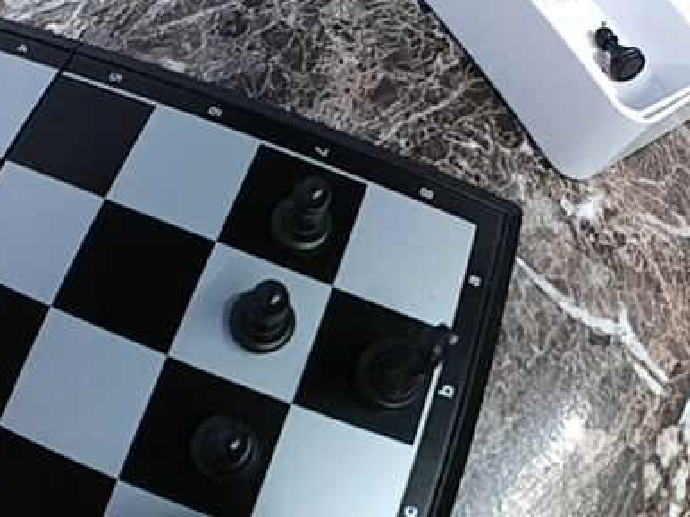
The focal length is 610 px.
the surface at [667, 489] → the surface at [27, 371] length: 193 mm
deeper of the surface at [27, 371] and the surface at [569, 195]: The surface at [569, 195]
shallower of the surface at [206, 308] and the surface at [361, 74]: The surface at [206, 308]
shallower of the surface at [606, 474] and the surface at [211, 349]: The surface at [211, 349]
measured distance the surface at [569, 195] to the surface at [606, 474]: 94 mm
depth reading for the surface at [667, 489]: 173 mm
